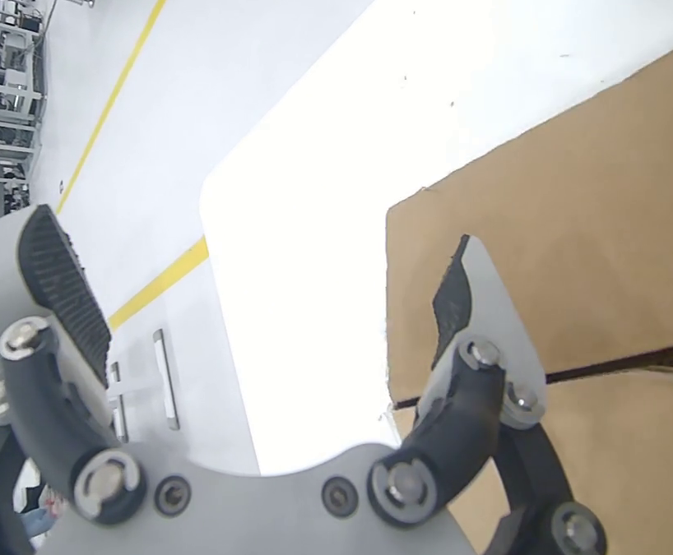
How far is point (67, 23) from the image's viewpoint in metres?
3.04

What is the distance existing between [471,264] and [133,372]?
7.974 ft

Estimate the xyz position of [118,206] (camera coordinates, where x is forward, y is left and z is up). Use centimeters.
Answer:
(229.8, 139.4, 43.8)

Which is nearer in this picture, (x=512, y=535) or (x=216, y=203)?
(x=512, y=535)

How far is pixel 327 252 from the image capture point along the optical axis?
43.4 centimetres

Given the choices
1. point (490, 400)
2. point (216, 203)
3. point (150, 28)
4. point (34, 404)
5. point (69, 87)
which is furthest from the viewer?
point (69, 87)

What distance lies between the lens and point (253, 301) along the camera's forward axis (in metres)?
0.53

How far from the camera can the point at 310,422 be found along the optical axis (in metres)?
0.47

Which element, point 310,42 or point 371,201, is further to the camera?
point 310,42

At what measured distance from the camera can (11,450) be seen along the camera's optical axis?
0.07 metres

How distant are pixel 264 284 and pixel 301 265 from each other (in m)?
0.07

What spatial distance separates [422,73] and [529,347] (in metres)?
0.31

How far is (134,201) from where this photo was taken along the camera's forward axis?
213.7cm

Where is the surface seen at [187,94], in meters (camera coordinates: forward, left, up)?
(1.734, 0.716, 0.888)

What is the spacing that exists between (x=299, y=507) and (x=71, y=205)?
12.126ft

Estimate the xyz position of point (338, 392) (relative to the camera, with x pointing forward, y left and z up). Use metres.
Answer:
(0.438, -0.001, -0.120)

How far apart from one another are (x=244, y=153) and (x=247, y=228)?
105mm

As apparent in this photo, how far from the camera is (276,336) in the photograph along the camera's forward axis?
1.645 feet

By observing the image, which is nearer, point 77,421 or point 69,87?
point 77,421

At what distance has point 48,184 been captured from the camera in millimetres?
3420

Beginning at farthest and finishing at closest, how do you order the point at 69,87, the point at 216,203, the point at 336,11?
the point at 69,87 → the point at 336,11 → the point at 216,203

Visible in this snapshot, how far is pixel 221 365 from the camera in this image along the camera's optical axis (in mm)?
1608

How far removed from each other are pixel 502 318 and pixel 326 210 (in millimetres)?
336
